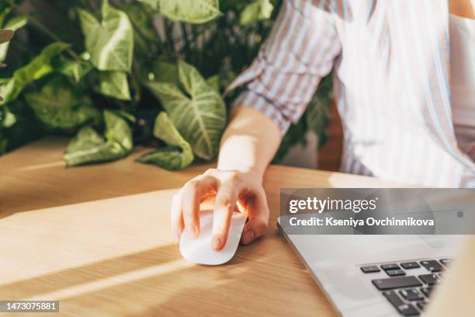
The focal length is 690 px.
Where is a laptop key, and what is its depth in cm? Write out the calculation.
Position in the image: (396, 283)
Opposite edges: (373, 283), (420, 282)
Apparent span = sqrt((420 - 373)^2 + (283 - 282)^2) = 47 px
Real span: about 3.8 cm
Distance = focal length * real span / apparent span = 690 * 3.8 / 47 = 55.8 cm
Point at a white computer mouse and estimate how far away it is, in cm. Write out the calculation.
Position in the image: (204, 241)
Opposite edges: (182, 256), (245, 222)
Apparent span = sqrt((245 - 182)^2 + (256 - 222)^2) = 72 px
Real span: about 6.5 cm
Distance = focal length * real span / apparent span = 690 * 6.5 / 72 = 62.3 cm
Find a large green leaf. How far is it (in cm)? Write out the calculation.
Position in the image: (194, 109)
Opposite edges: (178, 60), (216, 153)
Apparent span = sqrt((216 - 178)^2 + (153 - 60)^2) = 100 px
Real span: about 12.3 cm
Distance = focal length * real span / apparent span = 690 * 12.3 / 100 = 84.9 cm
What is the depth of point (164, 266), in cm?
62.4
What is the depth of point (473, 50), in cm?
77.5
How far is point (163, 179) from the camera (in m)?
0.804
